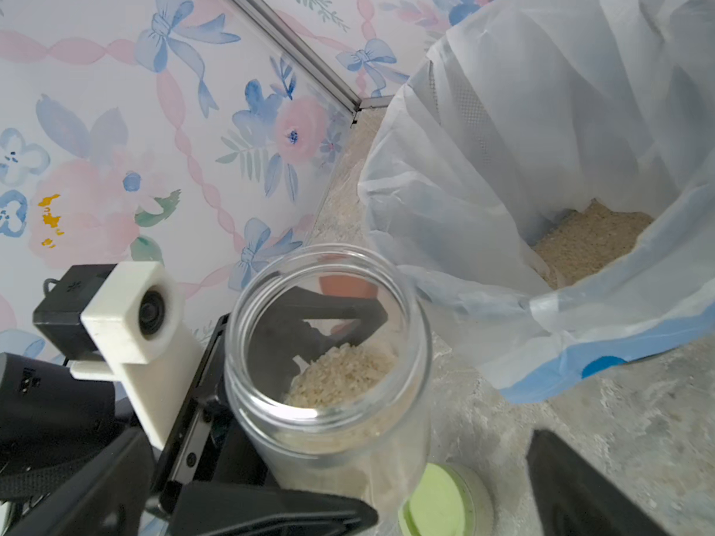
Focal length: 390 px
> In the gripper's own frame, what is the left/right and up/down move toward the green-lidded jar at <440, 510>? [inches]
3.7 inches right, 12.8 inches down
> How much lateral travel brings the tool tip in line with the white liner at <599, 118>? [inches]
8.2 inches right
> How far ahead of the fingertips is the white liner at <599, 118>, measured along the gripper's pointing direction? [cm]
26.8 centimetres
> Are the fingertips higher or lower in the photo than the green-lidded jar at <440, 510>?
higher
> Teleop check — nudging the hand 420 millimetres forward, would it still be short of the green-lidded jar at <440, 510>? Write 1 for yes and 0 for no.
0
